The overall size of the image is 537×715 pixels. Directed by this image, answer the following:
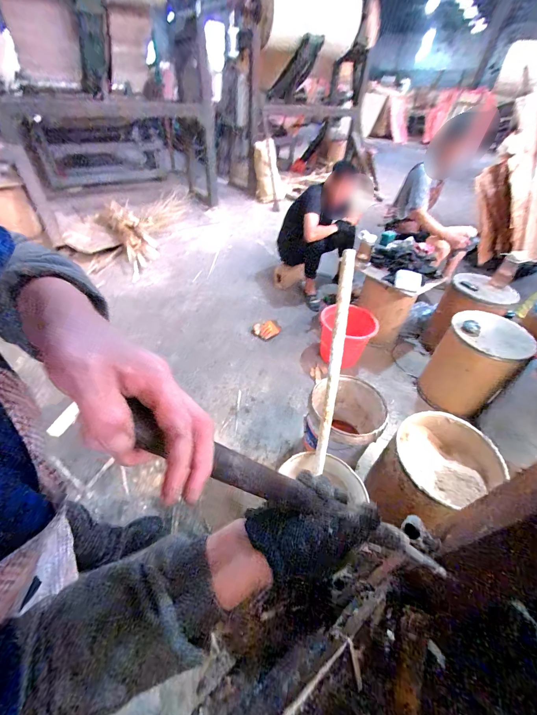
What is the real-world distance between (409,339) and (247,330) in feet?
3.434

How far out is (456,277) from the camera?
169.6cm

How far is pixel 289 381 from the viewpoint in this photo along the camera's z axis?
62.29 inches

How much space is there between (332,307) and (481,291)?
76.1 centimetres

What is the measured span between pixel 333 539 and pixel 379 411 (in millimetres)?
971

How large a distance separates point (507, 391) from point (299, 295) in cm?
139.2

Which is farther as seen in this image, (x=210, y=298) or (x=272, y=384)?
(x=210, y=298)

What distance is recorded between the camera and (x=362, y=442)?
3.334 feet

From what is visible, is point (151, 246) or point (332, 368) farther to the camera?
point (151, 246)

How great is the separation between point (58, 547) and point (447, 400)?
5.186 ft

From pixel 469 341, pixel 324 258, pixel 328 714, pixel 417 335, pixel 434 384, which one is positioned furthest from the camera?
pixel 324 258

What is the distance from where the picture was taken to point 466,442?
1.097 metres

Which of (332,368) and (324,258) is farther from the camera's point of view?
(324,258)

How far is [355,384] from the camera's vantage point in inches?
46.28

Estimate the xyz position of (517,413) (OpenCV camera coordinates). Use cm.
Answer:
(101.6, 22.9, 115.9)

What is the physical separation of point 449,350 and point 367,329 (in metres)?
0.388

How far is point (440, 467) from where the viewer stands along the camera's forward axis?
3.343ft

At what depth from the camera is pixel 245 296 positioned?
2.222 meters

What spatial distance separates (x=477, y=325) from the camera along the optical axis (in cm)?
124.5

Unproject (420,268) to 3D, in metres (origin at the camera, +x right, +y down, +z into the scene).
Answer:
(0.825, -0.481, 1.541)

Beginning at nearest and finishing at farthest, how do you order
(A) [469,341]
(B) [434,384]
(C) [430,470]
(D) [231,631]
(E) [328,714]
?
1. (E) [328,714]
2. (D) [231,631]
3. (C) [430,470]
4. (A) [469,341]
5. (B) [434,384]

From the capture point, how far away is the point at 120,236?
90.27 inches

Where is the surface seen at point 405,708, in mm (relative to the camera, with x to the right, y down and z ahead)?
(201, 516, 417)
